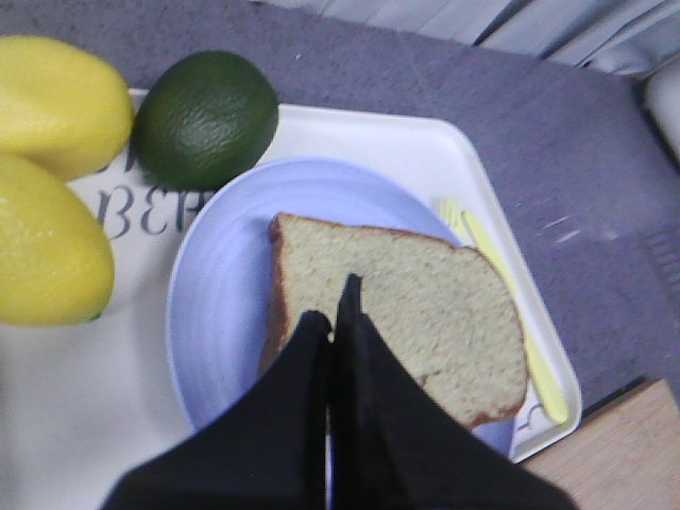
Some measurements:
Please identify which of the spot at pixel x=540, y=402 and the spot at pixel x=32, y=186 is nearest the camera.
spot at pixel x=32, y=186
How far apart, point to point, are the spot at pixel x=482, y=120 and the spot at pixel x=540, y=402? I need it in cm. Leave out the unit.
26
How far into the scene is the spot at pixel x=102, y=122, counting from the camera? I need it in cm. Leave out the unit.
23
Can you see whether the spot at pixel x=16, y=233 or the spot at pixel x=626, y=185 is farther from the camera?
spot at pixel x=626, y=185
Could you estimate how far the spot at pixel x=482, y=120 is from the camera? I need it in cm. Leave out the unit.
51
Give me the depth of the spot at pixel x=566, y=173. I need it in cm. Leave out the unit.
56
